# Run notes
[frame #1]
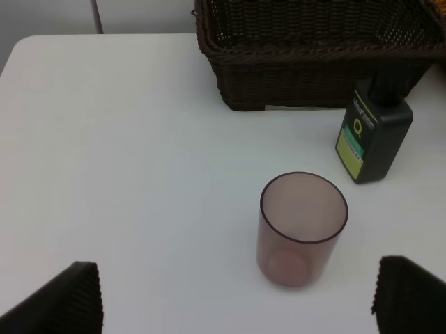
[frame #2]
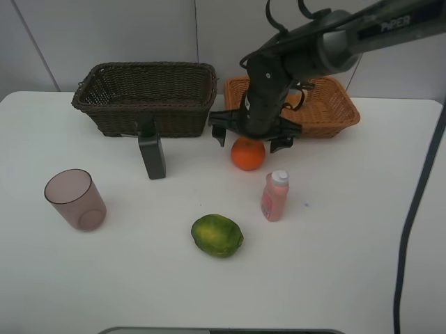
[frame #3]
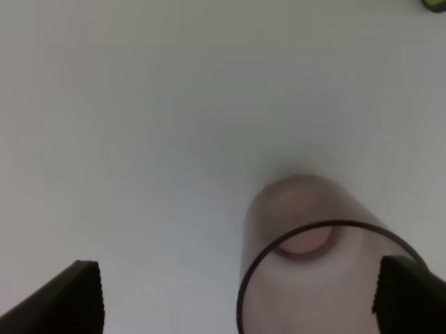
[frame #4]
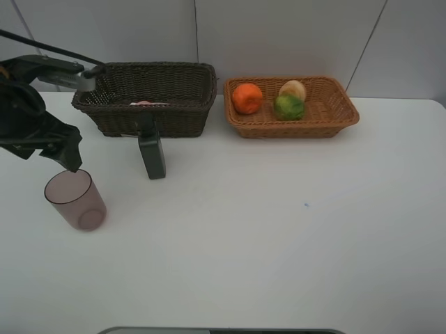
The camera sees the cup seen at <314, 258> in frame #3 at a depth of 24.4 centimeters.
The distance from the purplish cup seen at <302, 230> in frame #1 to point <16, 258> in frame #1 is 26.5 centimeters.
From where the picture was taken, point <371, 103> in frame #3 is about 22.1 centimeters away.
